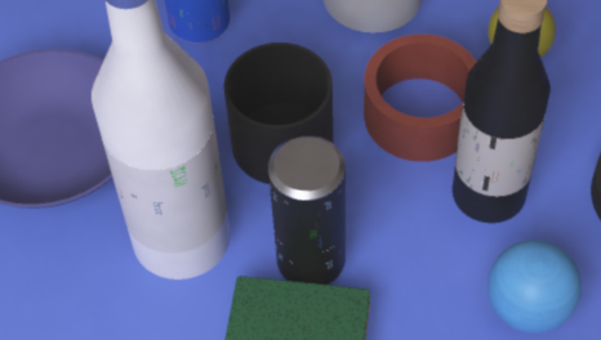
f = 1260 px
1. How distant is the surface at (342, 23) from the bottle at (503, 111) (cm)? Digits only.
26.4
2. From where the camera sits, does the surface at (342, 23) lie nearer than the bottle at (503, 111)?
No.
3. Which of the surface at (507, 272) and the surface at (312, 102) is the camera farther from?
surface at (312, 102)
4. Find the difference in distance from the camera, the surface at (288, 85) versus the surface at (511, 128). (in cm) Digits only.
15.3
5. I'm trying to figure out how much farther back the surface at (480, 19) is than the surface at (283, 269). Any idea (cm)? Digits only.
15.2
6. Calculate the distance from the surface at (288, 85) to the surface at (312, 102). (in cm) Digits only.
2.4
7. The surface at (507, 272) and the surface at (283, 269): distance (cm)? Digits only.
17.1
